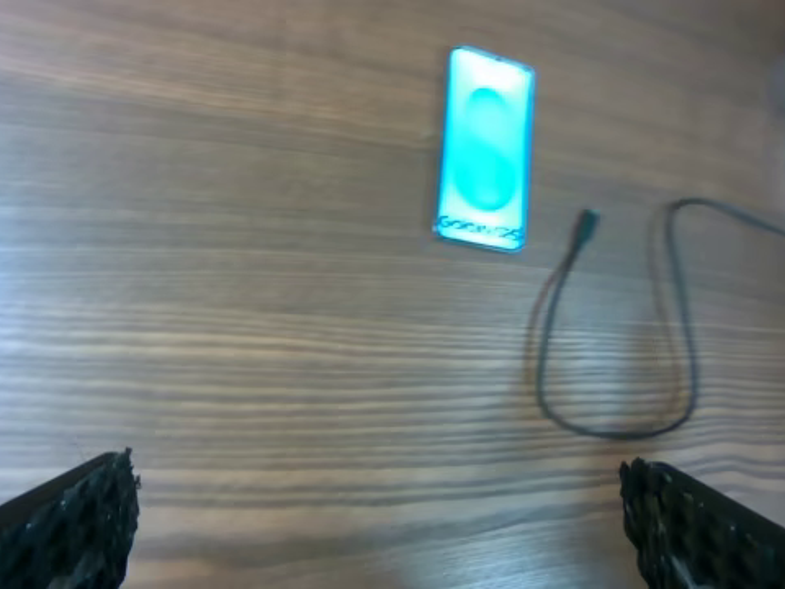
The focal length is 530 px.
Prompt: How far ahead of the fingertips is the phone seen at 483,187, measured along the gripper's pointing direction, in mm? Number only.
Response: 305

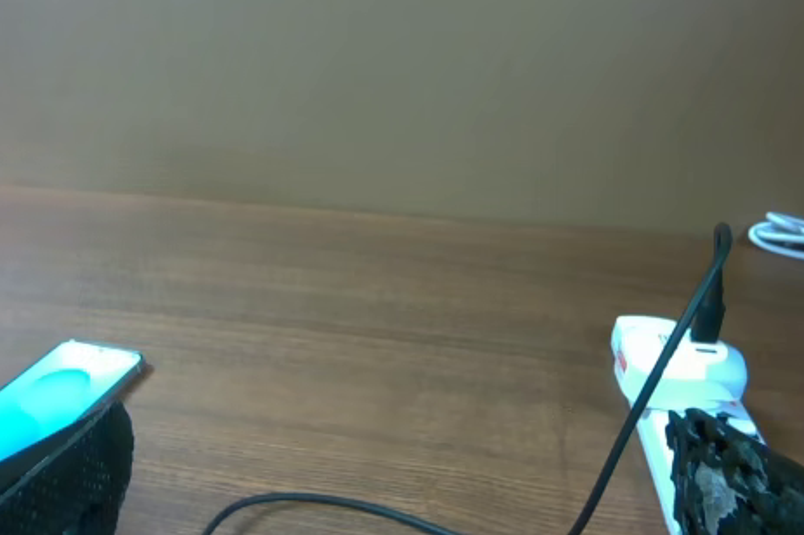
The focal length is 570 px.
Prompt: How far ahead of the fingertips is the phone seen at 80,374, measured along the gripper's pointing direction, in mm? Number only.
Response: 221

